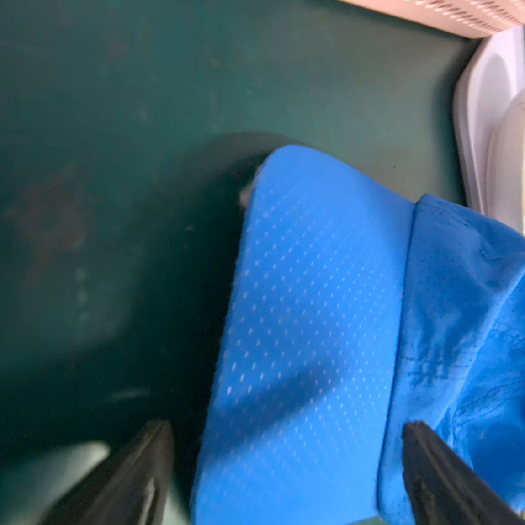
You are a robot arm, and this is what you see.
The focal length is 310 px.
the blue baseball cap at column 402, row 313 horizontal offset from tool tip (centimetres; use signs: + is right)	4.7
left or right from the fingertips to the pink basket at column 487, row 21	right
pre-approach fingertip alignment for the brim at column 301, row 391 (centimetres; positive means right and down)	[0.5, -1.3]
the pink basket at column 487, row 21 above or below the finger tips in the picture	above
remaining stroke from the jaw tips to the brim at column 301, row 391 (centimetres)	0.6
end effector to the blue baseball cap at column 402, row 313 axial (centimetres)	4.0
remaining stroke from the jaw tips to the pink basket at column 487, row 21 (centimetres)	20.9
